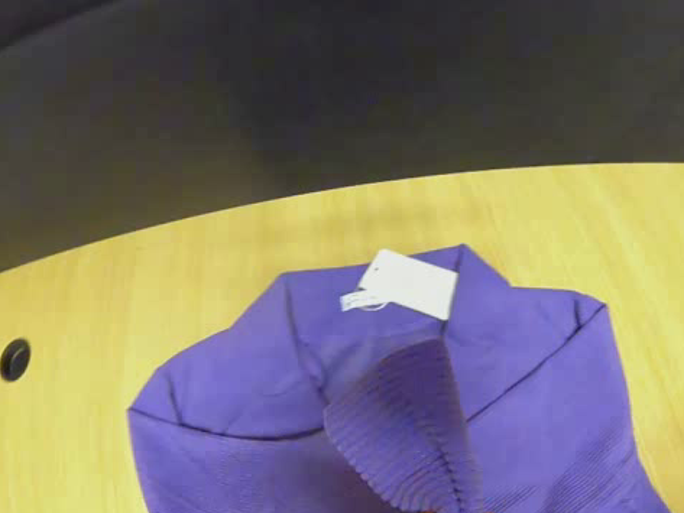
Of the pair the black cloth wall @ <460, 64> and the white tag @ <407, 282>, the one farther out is the white tag.
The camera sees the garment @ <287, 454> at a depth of 300 millimetres.
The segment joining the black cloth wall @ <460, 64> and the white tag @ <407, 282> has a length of 208 millimetres.
